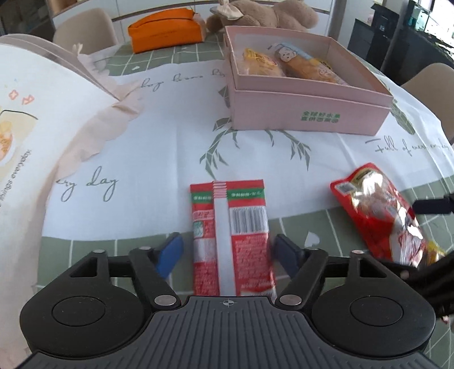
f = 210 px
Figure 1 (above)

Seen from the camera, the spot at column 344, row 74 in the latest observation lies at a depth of 26.9 centimeters.
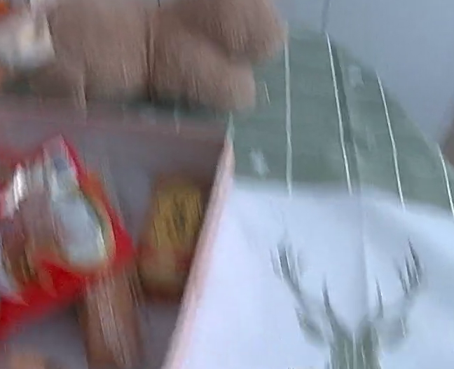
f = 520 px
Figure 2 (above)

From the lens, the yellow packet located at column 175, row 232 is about 34.7 centimeters away.
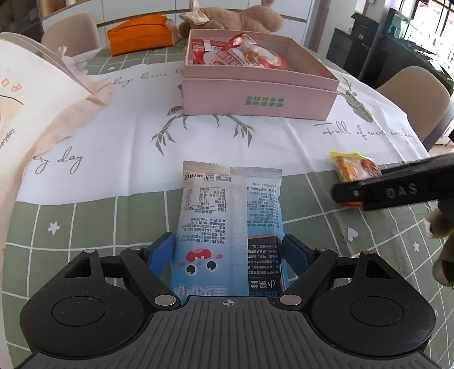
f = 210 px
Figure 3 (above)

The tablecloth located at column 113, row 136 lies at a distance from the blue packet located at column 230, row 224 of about 17.5 centimeters.
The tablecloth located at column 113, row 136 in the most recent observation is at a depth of 22.0 centimeters.
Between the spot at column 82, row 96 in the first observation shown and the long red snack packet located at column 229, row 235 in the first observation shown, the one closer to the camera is the long red snack packet located at column 229, row 235 in the first observation shown.
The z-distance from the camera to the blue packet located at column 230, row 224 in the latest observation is 15.1 centimeters.
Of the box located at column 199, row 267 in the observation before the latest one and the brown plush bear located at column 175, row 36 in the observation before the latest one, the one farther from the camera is the brown plush bear.
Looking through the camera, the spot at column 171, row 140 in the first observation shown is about 21.8 centimeters away.
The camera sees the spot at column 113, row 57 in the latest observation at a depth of 37.1 centimeters.
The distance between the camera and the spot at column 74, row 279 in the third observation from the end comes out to 5.9 centimeters.
